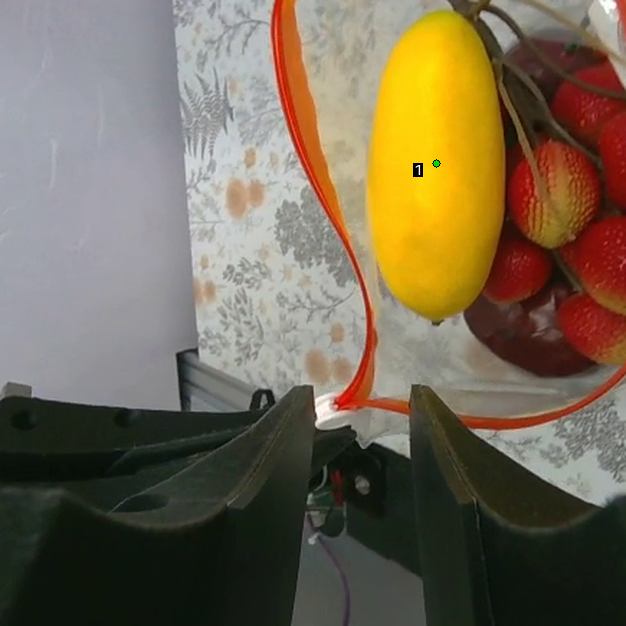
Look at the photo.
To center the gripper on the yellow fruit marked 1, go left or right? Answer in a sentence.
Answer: The yellow fruit marked 1 lies to the gripper's right.
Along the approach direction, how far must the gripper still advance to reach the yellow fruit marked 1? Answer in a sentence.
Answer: Depth-wise, along the approach, the yellow fruit marked 1 lies in front of the fingers by 9.4 centimeters.
